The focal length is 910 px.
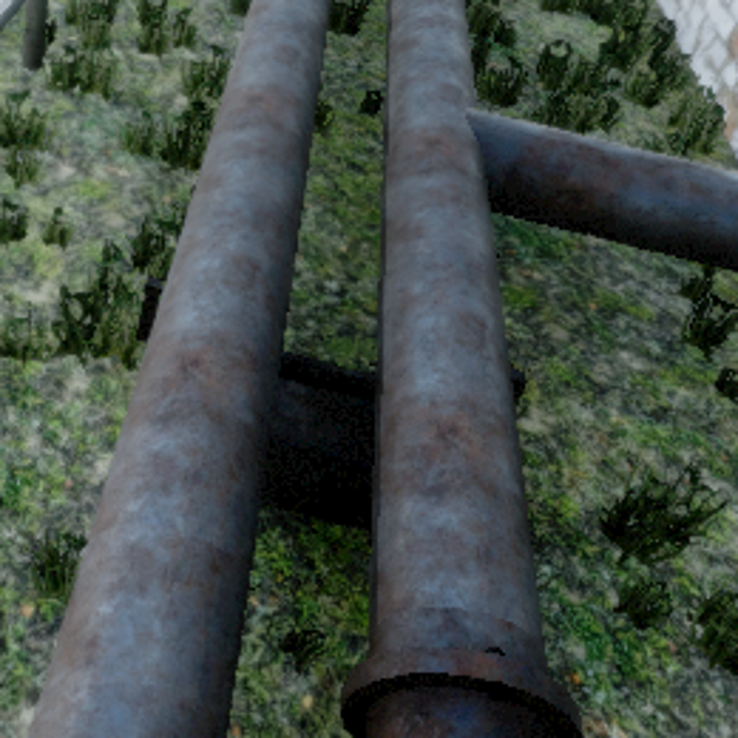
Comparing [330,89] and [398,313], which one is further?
[330,89]

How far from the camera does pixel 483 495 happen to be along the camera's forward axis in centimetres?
362

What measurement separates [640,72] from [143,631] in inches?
297

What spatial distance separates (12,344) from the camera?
15.6 ft

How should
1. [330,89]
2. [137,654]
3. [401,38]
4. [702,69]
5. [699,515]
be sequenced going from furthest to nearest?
[702,69], [330,89], [401,38], [699,515], [137,654]

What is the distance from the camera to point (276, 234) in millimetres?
4298

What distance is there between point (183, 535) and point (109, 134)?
4.19 m

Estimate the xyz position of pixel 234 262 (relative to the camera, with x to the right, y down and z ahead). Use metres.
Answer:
(-0.60, -0.47, 4.01)

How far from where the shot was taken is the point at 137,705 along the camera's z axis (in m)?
2.74

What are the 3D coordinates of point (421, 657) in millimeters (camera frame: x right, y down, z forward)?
(124, 847, 3126)

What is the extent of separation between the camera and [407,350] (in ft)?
13.6

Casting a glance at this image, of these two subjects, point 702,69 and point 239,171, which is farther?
point 702,69

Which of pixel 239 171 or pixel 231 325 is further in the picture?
pixel 239 171

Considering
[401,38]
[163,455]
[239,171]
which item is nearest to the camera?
[163,455]

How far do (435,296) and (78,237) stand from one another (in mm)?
2573

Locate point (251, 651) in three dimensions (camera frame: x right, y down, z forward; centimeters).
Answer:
(-56, 121, 434)

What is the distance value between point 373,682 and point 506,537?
2.37 ft

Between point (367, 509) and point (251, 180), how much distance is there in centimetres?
171

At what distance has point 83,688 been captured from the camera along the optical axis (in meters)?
2.76

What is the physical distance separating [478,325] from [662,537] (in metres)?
1.68

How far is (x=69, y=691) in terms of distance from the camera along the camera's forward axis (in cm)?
277

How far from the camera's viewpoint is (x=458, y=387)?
394cm

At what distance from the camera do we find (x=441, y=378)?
3963mm
